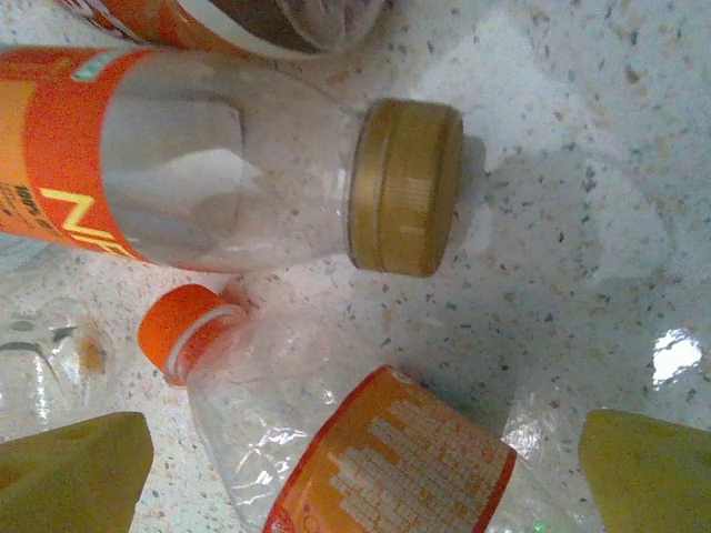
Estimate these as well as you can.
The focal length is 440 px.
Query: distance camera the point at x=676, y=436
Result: Approx. 0.075m
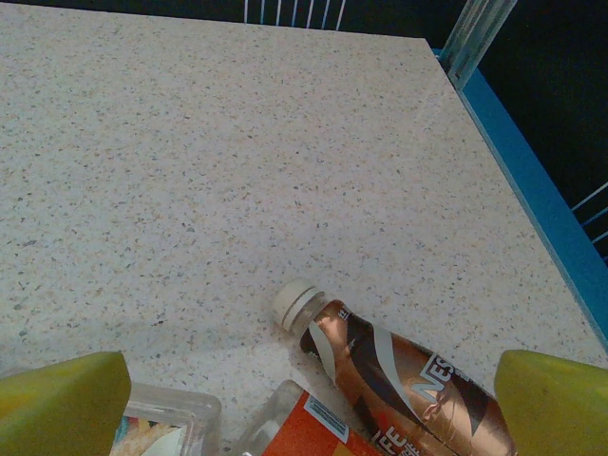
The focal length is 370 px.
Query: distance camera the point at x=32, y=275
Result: Approx. 0.229m
